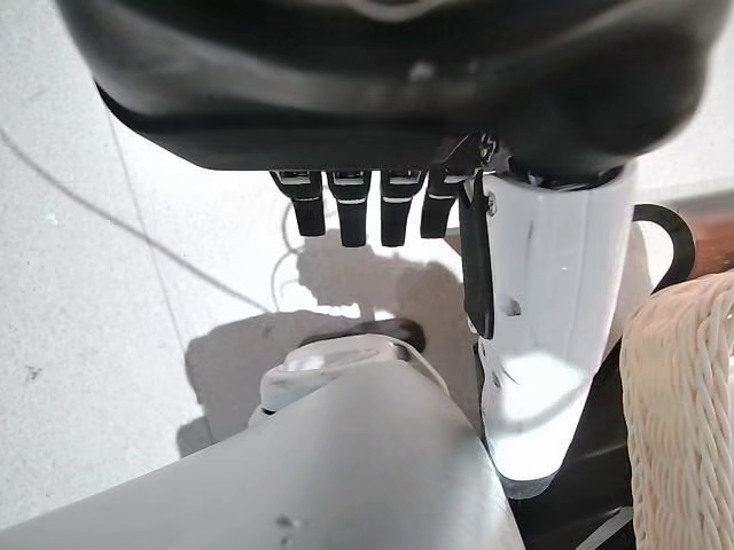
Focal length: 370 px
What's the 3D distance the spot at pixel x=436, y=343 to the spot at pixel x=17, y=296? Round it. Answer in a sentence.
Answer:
I get 0.55 m.
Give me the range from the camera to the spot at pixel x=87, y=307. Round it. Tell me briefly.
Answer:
0.48 m, roughly.
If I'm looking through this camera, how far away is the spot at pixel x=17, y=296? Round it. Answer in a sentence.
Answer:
It's roughly 0.47 m from the lens.
